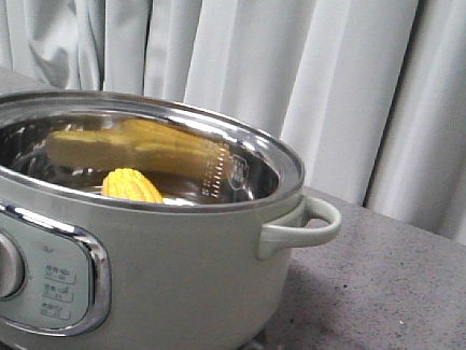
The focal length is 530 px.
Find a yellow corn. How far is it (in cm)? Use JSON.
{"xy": [132, 185], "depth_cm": 41.0}
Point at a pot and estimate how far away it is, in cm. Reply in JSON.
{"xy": [171, 271], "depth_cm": 30.5}
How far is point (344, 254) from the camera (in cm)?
59.1
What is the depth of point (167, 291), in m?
0.31
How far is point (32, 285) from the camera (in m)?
0.29
